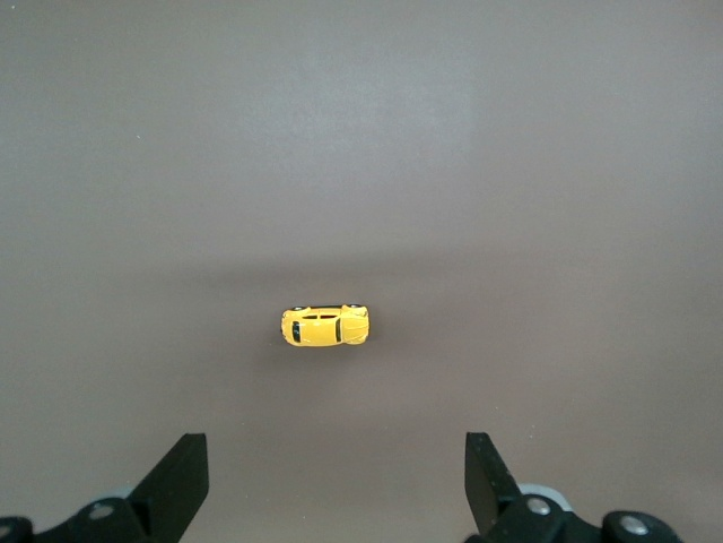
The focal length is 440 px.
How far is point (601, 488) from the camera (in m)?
0.627
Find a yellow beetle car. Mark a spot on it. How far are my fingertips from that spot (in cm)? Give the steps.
Where the fingertips would meet: pixel (337, 442), depth ~ 16.4 cm
Yellow beetle car: pixel (320, 325), depth ~ 51.2 cm
Ahead = object depth - fingertip depth = 51.2 - 16.4 = 34.8 cm
Right of the fingertips ~ -4.2 cm
Down from the fingertips ~ -0.5 cm
Total distance = sqrt(ahead**2 + right**2 + down**2) = sqrt(34.8**2 + (-4.2)**2 + (-0.5)**2) = 35.1 cm
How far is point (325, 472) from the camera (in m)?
0.597
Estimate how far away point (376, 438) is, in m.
0.590
